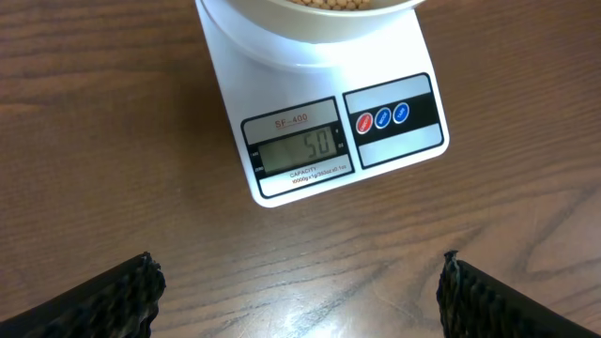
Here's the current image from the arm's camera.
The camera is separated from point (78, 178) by 0.205 meters.
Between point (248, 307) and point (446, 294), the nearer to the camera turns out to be point (446, 294).
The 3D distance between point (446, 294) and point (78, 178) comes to 0.229 meters.
